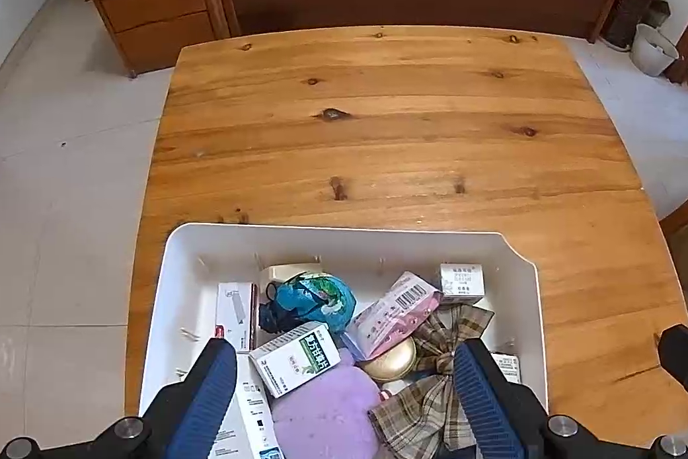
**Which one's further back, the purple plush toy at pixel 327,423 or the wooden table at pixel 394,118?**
The wooden table

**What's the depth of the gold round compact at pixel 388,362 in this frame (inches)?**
12.8 in

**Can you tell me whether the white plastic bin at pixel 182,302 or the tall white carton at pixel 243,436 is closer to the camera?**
The tall white carton

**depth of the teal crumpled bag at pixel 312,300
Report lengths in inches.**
12.3 in

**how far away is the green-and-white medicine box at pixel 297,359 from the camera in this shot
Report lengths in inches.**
11.4 in

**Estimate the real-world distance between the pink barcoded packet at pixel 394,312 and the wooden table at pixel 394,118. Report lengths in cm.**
25.1 cm

